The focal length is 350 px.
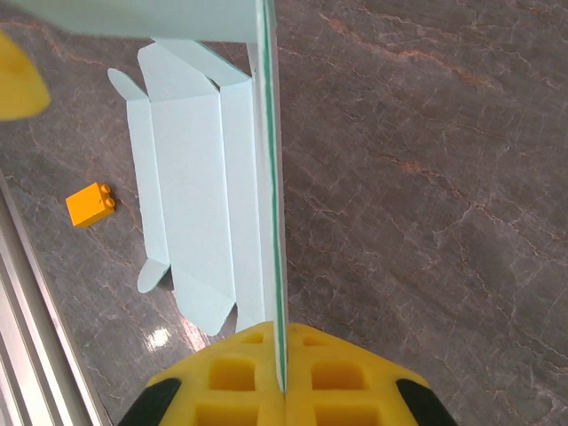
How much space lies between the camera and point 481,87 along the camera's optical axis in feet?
1.028

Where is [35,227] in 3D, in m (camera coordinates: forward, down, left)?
(0.369, 0.019, 0.270)

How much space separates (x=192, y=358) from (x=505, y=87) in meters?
0.351

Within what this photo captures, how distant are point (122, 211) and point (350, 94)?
257mm

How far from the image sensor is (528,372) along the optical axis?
0.266m

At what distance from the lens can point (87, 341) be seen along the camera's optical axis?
0.334 metres

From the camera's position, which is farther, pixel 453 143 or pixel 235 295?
pixel 453 143

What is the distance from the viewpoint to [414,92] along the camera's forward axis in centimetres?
32.3

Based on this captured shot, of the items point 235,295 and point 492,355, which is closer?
point 235,295

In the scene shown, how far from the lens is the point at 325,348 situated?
76 mm

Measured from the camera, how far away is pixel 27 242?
36.7 centimetres

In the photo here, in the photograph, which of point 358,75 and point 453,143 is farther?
point 358,75

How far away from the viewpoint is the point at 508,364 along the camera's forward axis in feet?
0.885

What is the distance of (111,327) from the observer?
0.333 metres

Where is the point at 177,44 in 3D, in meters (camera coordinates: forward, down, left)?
(0.196, -0.094, 0.062)

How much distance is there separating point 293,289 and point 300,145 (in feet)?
0.445

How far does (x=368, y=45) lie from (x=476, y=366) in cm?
30.3

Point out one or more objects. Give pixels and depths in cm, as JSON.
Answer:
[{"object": "sheet", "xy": [191, 191], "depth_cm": 25.1}]
